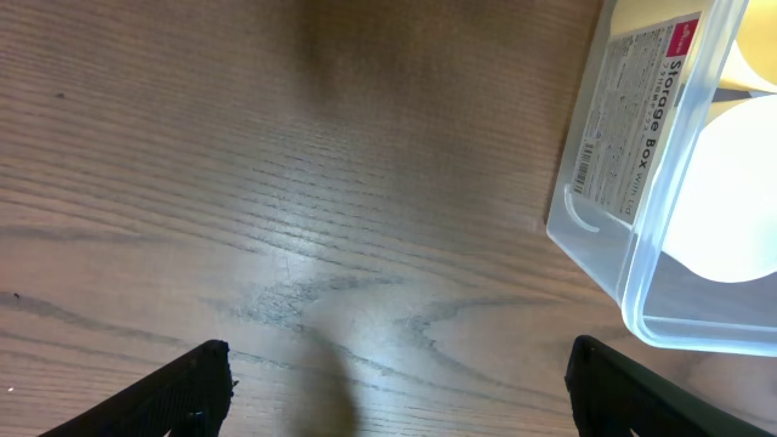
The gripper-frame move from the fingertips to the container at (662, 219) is 4.0 in to the right, 0.3 in up and 2.4 in forward.
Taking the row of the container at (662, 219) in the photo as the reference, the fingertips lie below it.
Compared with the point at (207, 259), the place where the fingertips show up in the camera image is lower.
